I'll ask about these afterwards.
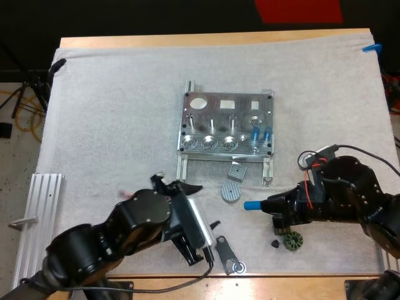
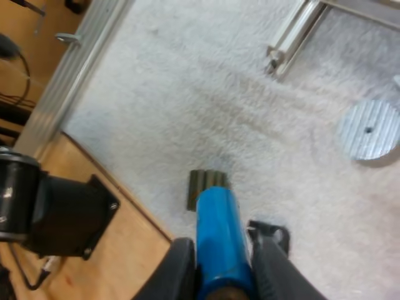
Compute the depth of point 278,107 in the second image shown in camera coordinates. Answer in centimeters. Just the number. 39.6
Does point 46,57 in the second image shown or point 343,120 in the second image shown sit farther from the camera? point 46,57 in the second image shown
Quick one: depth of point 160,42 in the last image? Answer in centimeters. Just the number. 53.9
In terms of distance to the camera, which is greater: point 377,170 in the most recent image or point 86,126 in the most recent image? point 86,126 in the most recent image
